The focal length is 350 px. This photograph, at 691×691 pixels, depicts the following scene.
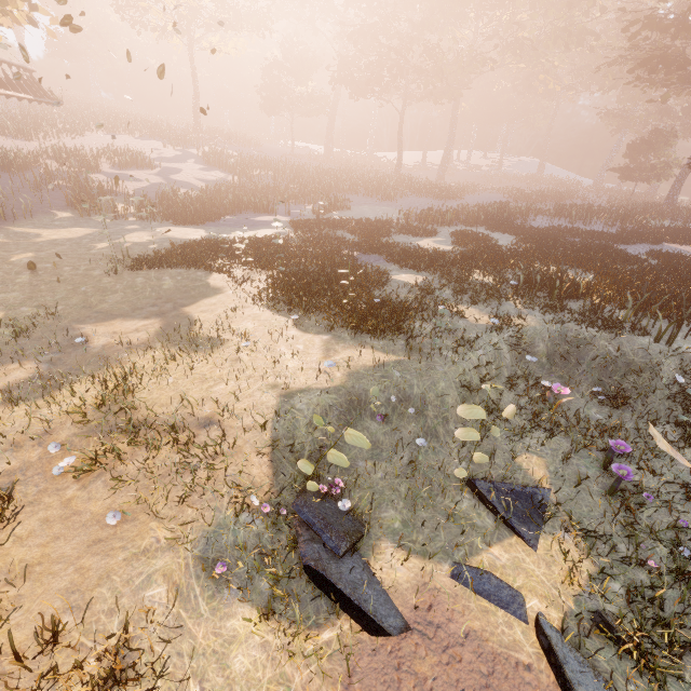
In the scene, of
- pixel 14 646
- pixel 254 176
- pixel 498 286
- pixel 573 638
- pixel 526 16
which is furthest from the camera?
pixel 526 16

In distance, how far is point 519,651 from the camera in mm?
4277

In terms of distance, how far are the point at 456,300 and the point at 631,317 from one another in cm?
559

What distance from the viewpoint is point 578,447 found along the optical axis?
7.38 metres

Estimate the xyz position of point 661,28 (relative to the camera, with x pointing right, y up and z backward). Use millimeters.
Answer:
(23637, 23718, -25859)

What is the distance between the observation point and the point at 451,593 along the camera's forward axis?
4.82 m

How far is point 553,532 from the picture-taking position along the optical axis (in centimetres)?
566

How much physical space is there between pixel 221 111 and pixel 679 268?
9058 centimetres

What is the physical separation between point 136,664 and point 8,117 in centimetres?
5041

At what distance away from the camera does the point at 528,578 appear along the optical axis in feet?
16.5

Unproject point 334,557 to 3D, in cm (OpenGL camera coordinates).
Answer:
(-16, -301, -489)

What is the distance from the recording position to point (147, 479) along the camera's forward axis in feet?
18.5

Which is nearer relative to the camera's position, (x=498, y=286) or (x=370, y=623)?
(x=370, y=623)

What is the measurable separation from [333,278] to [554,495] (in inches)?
355

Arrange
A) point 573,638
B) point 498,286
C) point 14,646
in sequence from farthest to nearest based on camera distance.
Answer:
point 498,286, point 573,638, point 14,646

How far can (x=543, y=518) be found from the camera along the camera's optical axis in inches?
231

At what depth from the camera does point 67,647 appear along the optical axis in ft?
12.3

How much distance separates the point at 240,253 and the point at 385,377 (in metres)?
9.86

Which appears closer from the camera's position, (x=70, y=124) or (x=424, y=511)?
(x=424, y=511)

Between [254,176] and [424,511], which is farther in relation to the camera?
[254,176]

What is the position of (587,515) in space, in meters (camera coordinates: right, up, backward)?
(4.18, -2.94, -5.96)

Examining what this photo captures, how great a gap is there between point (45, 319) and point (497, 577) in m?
12.8

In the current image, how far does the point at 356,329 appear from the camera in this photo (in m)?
9.52
